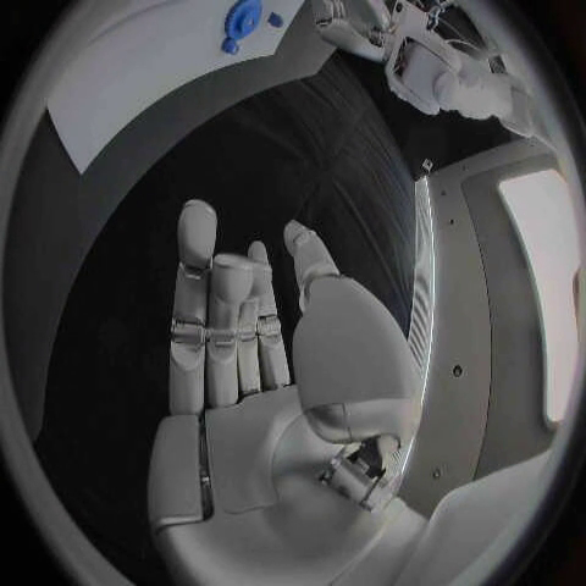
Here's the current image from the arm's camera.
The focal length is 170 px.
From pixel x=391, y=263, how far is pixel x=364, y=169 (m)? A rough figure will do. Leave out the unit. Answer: 0.74
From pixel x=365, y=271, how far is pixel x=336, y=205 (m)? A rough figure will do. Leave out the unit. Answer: 0.43
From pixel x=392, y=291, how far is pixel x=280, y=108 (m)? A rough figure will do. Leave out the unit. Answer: 1.48
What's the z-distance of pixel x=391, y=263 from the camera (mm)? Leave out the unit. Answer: 1372
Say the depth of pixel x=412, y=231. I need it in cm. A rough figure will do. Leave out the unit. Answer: 189
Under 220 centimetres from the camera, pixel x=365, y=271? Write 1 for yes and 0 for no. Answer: 1
